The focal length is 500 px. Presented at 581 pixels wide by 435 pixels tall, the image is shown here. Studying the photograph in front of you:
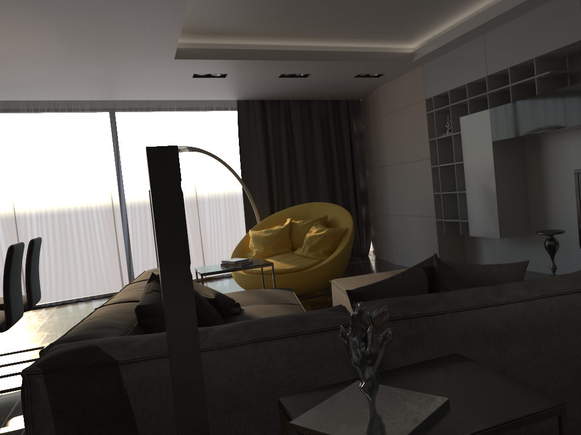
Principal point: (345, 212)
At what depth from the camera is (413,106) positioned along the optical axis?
6161 millimetres

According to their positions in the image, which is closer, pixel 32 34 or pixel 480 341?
pixel 480 341

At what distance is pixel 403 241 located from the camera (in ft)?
22.3

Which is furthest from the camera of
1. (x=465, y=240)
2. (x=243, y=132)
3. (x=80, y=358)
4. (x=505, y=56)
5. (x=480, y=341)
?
(x=243, y=132)

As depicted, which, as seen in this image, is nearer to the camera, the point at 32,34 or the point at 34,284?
the point at 32,34

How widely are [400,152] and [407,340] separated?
5.06 metres

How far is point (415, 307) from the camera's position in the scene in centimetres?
178

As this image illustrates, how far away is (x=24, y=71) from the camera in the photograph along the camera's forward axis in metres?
4.63

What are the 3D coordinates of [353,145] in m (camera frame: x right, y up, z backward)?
(0.13, 1.06, -7.87)

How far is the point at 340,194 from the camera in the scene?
307 inches

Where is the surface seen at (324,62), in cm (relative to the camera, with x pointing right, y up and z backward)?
(-22, 161, -535)

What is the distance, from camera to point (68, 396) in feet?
4.87

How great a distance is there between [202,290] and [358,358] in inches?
74.7

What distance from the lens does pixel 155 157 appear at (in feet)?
3.88

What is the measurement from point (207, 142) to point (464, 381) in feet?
21.3

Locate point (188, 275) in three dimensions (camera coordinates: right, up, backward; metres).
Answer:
(-0.38, -0.15, -1.21)

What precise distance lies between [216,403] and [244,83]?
196 inches

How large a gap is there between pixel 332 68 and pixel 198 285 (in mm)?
3447

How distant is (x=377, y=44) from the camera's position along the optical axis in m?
5.52

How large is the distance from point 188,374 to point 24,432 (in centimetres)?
210

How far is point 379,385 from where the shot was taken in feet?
4.49

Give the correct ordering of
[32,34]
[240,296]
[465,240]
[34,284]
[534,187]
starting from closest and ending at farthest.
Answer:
[240,296] < [32,34] < [34,284] < [534,187] < [465,240]

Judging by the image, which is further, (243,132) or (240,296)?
(243,132)
